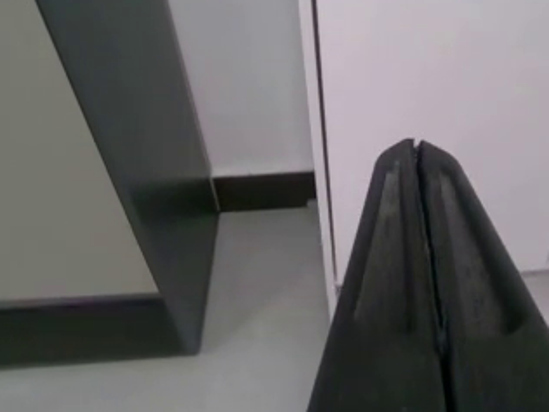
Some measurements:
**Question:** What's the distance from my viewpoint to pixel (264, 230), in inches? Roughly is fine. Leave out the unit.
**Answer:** 33

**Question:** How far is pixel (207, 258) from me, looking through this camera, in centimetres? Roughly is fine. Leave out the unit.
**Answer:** 79

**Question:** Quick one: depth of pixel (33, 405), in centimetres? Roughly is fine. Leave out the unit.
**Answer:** 71

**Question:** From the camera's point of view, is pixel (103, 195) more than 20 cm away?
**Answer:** Yes.

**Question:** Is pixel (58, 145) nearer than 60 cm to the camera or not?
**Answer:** Yes.

